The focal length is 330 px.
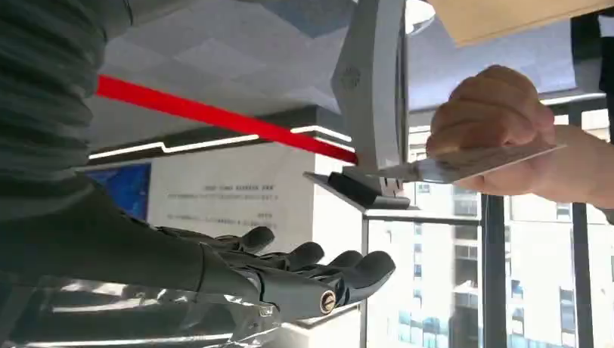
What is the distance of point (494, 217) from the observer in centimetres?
306.1

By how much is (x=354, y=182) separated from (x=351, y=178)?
2.3cm

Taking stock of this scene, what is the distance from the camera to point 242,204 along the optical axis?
377.2cm

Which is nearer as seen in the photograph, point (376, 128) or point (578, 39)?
point (578, 39)

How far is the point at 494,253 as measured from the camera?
3.02m

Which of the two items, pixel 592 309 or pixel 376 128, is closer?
pixel 376 128

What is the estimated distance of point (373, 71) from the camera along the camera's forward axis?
4.163ft

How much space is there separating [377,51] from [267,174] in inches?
97.32

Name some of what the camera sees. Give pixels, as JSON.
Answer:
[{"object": "card", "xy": [472, 162]}]

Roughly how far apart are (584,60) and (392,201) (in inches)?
26.64

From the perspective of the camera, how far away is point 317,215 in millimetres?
3204

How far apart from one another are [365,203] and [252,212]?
106.74 inches

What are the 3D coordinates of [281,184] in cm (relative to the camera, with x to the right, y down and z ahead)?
(-26.7, 10.7, 346.0)

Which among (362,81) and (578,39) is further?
(362,81)

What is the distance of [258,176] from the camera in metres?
3.68

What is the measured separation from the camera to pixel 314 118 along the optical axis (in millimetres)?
3335

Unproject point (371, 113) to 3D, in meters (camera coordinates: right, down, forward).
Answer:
(0.246, -0.232, 1.245)

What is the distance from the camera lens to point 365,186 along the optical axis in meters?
1.22
